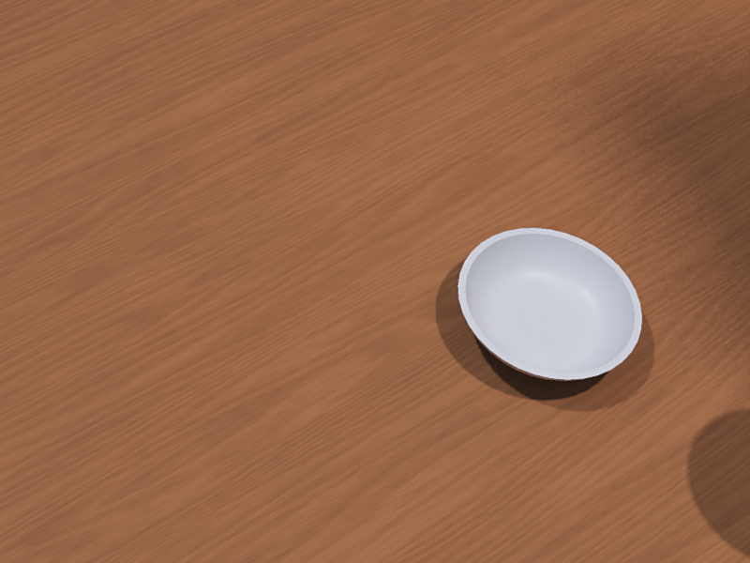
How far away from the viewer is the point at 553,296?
0.751 metres

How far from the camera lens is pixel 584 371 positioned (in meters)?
0.719

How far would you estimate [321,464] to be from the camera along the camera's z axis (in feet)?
2.241

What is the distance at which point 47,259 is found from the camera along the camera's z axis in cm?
71.9

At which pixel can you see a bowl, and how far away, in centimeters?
(549, 304), 74.8 centimeters

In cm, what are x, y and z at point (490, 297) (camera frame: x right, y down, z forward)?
(4.8, 0.7, 74.4)

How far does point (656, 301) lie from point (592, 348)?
0.152ft

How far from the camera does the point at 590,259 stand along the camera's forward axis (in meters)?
0.753

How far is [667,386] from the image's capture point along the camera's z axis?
0.738 m

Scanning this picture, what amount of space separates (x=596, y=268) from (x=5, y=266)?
24.5 centimetres

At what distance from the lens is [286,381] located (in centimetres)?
70.4

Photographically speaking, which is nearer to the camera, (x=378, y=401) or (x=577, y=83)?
(x=378, y=401)

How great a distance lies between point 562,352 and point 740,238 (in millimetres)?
118

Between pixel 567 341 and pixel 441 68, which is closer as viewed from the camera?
pixel 567 341

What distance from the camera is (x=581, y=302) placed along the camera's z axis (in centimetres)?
75.1

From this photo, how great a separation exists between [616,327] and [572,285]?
0.029 metres

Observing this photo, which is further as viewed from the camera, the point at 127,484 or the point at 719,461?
the point at 719,461

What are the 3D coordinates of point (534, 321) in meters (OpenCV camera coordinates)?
(0.067, 0.017, 0.741)
